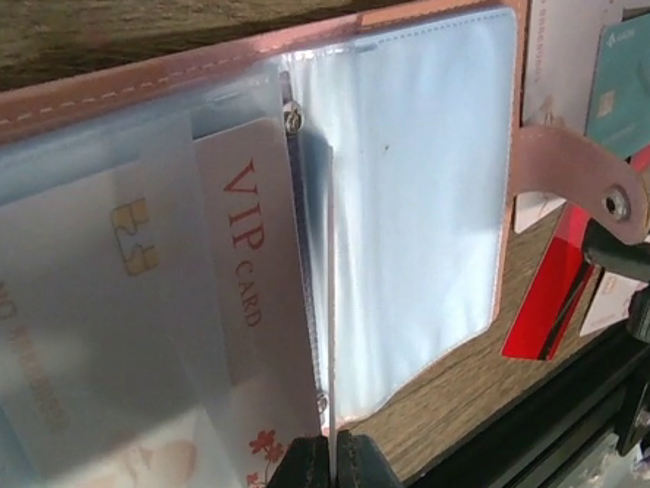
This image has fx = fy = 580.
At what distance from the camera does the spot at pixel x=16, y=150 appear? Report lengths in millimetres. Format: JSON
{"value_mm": 72}

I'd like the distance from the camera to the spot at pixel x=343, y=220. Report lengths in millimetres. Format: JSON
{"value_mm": 121}

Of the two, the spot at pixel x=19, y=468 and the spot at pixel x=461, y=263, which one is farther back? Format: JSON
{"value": "spot at pixel x=461, y=263"}

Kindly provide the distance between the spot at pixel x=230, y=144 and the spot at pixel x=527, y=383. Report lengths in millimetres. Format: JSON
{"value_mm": 203}

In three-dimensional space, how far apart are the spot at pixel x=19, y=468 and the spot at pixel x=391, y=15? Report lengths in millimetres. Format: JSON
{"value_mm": 105}

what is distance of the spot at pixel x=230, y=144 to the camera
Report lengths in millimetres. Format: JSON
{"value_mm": 91}

